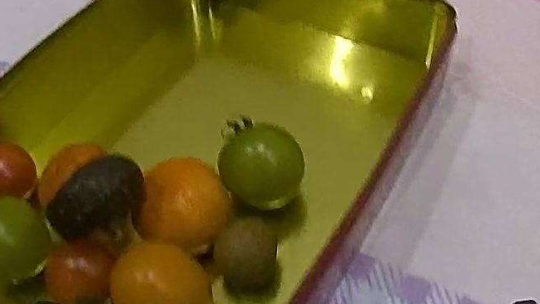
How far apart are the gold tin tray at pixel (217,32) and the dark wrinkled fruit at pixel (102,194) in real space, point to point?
6.3in
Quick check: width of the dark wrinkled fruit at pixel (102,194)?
1.0in
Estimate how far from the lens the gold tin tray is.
11.9in
